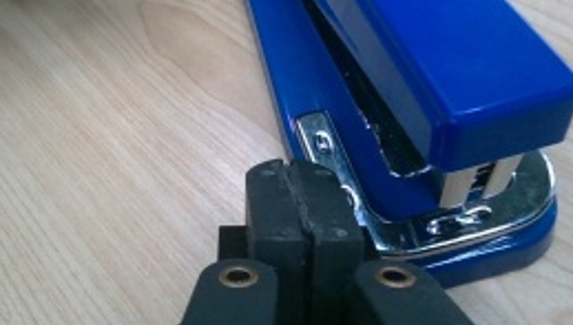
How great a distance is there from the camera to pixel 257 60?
0.17 metres

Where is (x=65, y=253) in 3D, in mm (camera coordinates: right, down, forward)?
(-63, 26, 131)

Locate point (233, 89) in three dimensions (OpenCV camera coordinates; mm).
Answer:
(-18, -24, 160)

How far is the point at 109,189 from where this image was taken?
0.465ft

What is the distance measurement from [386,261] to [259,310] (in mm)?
22

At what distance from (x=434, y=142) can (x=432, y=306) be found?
26mm

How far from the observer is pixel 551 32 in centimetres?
16.4

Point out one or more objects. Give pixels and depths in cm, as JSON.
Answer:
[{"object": "stapler", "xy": [423, 45], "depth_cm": 8.3}]

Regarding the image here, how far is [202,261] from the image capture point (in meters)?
0.13

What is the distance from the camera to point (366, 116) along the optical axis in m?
0.13

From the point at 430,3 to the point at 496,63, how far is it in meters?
0.02

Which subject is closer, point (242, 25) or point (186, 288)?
point (186, 288)

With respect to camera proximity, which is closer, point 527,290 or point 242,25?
point 527,290

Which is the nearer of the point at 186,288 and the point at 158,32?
the point at 186,288

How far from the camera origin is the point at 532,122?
76 mm

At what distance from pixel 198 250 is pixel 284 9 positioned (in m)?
0.09

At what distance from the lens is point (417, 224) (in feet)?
0.36

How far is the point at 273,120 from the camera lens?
0.497 feet
